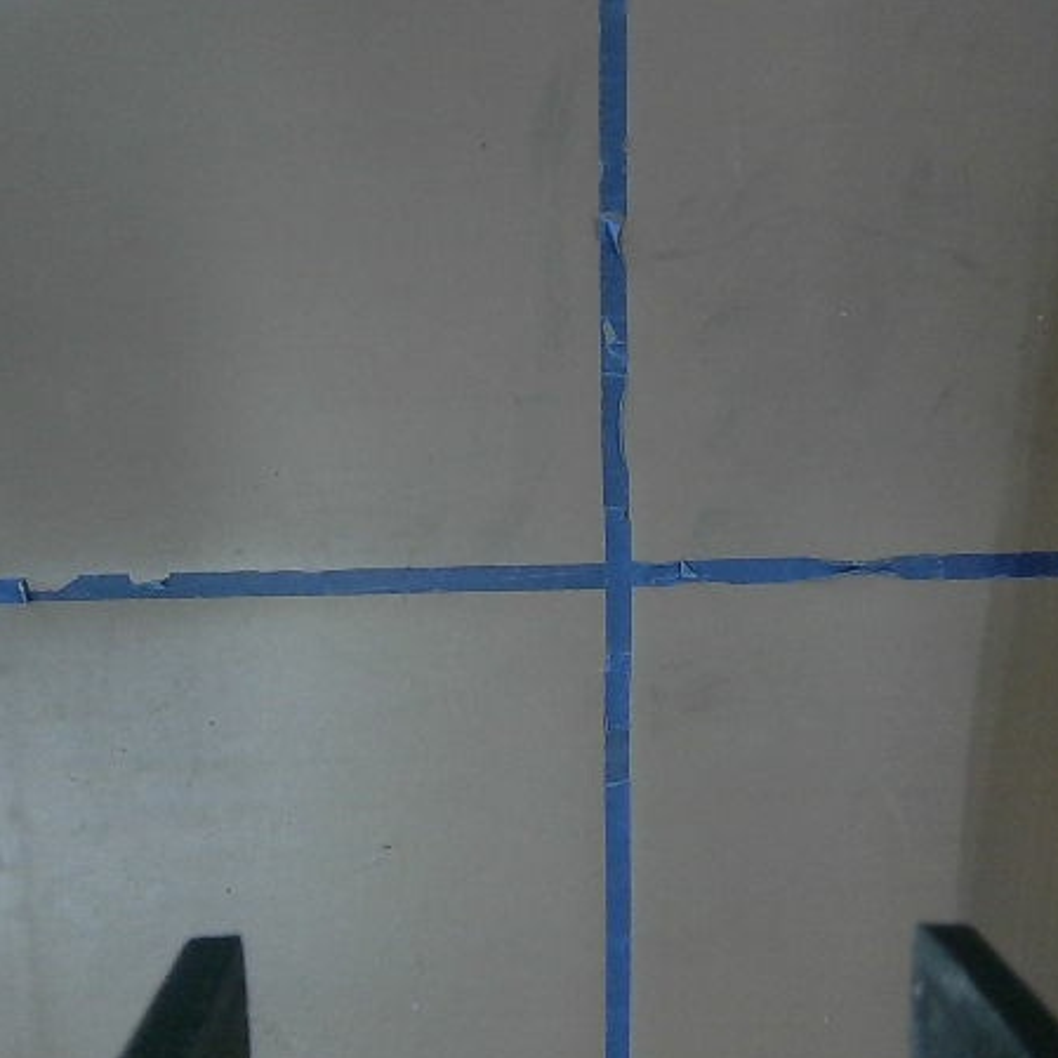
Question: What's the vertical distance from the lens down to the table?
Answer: It's 412 millimetres up.

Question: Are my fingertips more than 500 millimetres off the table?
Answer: no

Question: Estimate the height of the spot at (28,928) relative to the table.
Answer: Its height is 0 millimetres.

